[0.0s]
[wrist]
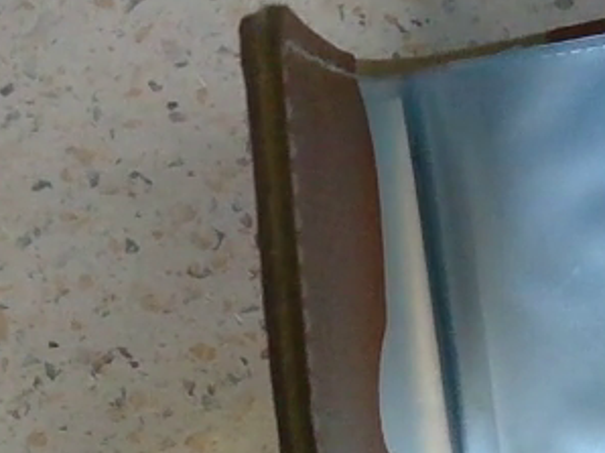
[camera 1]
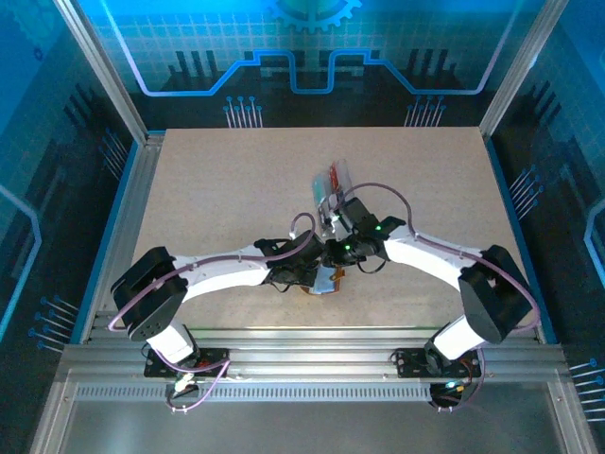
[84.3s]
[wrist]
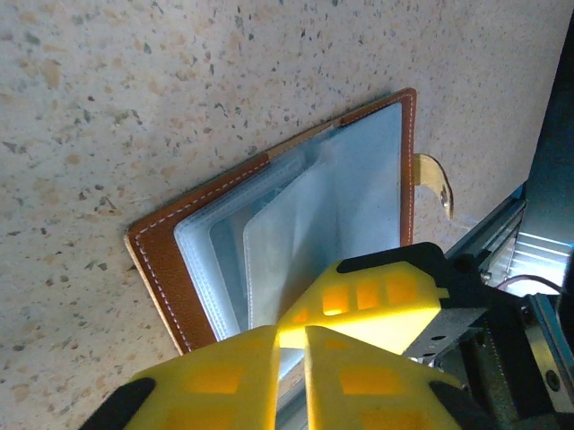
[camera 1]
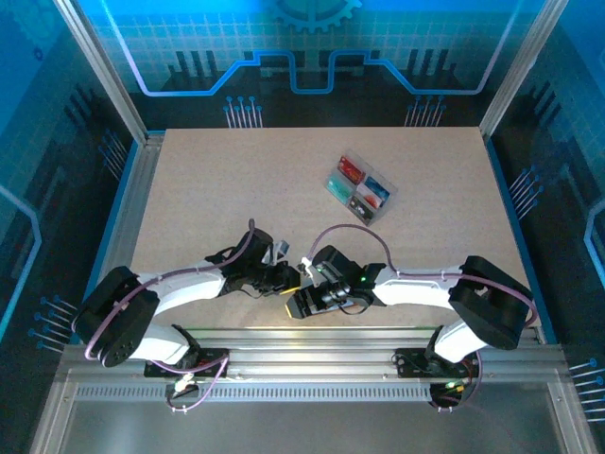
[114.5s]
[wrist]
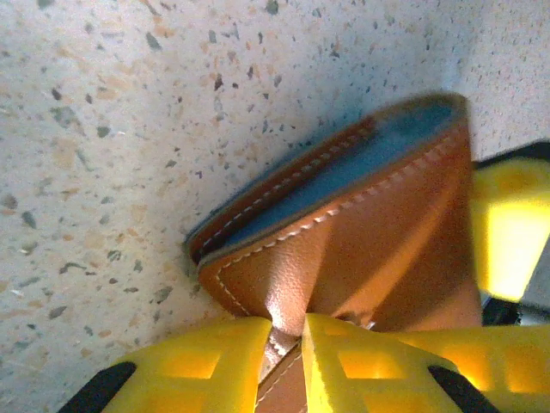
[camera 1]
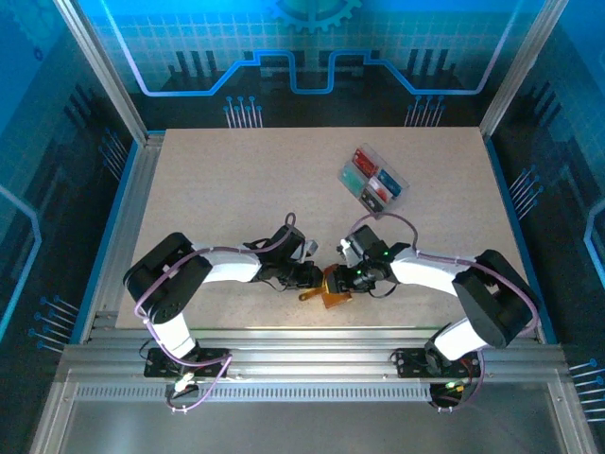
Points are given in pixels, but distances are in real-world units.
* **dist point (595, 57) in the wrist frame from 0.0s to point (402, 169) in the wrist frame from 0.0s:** 1.3 inches
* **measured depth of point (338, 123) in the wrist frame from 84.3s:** 6.0 inches
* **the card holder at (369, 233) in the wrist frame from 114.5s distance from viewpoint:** 3.2 inches
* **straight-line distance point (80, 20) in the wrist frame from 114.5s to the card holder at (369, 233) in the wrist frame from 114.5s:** 2.8 inches
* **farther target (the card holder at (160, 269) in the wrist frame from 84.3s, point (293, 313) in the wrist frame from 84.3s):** Point (293, 313) in the wrist frame from 84.3s
